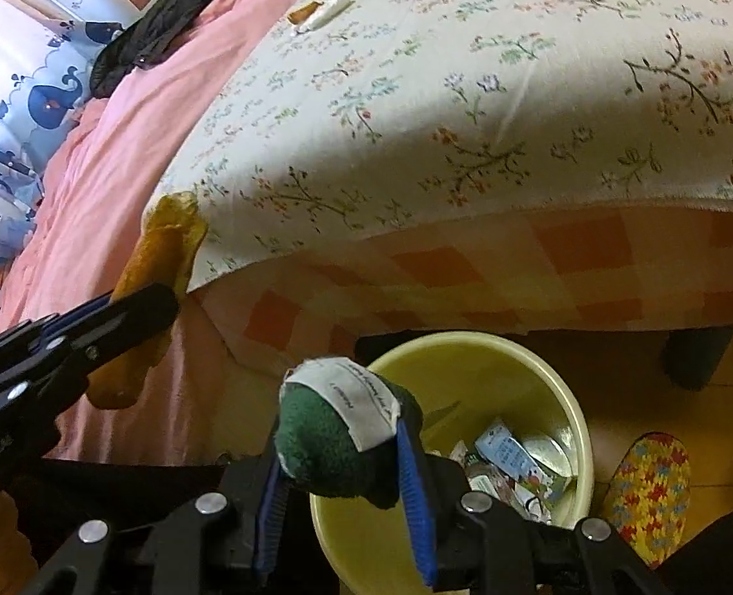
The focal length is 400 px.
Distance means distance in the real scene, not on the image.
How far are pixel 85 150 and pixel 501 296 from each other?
1.149 metres

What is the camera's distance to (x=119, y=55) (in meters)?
1.011

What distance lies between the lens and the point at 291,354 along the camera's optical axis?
17.09 inches

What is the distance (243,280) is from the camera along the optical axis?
37.3 cm

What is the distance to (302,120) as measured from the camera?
0.722 feet

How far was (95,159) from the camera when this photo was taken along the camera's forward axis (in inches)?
15.27

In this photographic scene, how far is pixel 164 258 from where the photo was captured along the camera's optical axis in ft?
0.443

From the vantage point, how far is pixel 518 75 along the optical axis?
137 millimetres

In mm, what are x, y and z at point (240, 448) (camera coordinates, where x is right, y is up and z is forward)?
(-141, -168, 404)

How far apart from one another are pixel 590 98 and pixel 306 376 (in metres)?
0.148

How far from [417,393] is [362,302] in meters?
0.105

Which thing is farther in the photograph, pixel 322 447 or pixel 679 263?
pixel 679 263

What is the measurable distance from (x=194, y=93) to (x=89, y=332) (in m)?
0.405

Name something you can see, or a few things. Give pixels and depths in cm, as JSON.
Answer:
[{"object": "patterned slipper", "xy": [648, 493], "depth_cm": 28.6}, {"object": "peel", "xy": [164, 248], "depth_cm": 13.6}, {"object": "white label", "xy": [357, 398], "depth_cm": 12.1}]

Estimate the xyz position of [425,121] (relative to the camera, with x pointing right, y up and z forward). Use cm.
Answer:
(2.7, 7.8, 16.2)

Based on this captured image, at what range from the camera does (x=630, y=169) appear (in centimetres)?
13.3

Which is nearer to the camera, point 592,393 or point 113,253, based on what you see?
point 113,253

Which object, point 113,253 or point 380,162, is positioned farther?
point 113,253
